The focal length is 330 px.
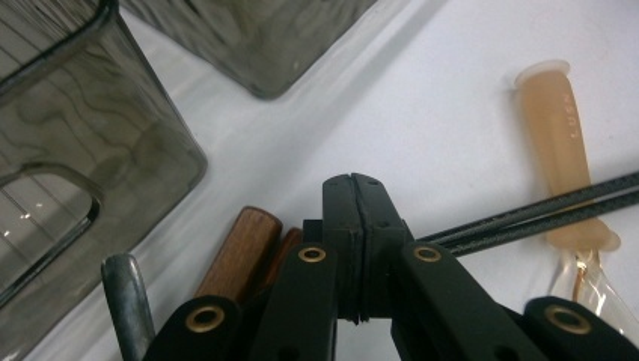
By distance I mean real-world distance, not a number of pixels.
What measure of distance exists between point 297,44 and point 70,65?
87 millimetres

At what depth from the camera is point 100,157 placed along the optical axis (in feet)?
0.276

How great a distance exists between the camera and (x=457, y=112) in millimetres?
150

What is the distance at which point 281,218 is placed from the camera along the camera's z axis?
129mm

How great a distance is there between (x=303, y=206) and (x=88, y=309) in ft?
0.279

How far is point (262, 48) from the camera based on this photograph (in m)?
0.122

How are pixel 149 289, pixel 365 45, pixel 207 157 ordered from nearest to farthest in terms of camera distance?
pixel 149 289
pixel 207 157
pixel 365 45

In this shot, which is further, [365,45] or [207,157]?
[365,45]

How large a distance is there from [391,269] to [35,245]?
90 millimetres

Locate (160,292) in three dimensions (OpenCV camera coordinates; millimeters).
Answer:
(-58, 41, 118)

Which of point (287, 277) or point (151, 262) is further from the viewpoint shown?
point (151, 262)

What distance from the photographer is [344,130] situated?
0.145 m

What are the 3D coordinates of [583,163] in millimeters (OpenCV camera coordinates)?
(104, -7, 128)

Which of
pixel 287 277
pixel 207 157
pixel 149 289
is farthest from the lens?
pixel 207 157

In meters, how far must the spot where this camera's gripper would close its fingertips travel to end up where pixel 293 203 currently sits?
0.027

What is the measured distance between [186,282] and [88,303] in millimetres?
35

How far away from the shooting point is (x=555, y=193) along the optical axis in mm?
129

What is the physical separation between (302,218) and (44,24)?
0.518 feet

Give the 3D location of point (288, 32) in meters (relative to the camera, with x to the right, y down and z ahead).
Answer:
(-0.012, -0.057, 0.124)

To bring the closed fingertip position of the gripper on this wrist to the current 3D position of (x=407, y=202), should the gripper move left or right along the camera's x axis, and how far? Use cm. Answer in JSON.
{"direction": "right", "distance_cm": 2.6}

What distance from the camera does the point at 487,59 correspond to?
0.162m

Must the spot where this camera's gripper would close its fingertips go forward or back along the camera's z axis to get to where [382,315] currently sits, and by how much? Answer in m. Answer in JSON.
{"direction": "back", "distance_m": 0.035}

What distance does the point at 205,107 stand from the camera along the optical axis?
0.486 ft

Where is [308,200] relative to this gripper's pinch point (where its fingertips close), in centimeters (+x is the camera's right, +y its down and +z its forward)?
(-1.4, 0.1, 1.9)

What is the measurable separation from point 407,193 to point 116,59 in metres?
0.107

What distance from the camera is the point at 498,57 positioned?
6.41 inches

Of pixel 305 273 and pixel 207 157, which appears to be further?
pixel 207 157
